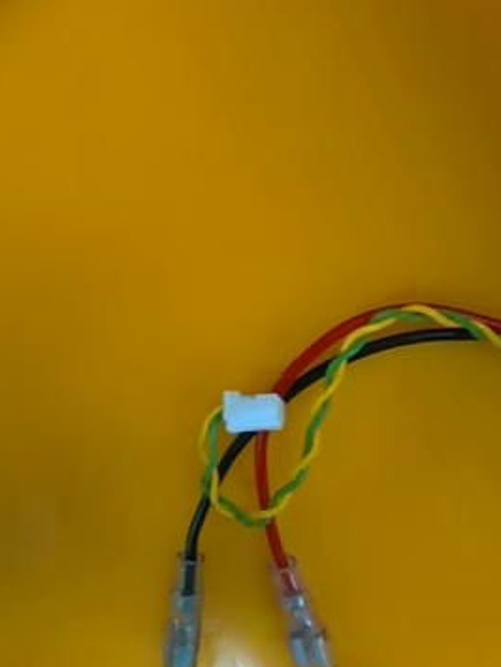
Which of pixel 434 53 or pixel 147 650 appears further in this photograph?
pixel 147 650

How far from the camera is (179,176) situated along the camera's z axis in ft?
0.35

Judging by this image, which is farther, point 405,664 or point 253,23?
point 405,664

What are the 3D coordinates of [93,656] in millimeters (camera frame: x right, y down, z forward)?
(-29, 59, 131)

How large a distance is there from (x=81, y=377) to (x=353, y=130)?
0.06 metres

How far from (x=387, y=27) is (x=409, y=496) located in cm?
7.2

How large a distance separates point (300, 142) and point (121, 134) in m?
0.03

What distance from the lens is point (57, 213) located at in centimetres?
10.8

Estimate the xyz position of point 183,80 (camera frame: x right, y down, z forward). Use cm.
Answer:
(-0.9, -3.5, 10.4)

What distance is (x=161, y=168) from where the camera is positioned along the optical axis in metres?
0.11

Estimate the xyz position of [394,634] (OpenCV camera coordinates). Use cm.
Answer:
(2.6, 5.4, 13.2)

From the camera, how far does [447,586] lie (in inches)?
5.07

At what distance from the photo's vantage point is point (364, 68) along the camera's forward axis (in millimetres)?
104

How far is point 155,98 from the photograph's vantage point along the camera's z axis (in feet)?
0.34

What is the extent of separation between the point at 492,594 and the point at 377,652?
0.077 feet

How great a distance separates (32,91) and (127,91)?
1.3 cm

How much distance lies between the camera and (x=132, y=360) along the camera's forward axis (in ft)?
0.38

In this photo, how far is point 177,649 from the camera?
12.5cm

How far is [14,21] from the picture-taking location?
0.10 meters

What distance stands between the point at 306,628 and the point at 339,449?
0.108 ft

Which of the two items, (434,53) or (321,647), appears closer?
(434,53)
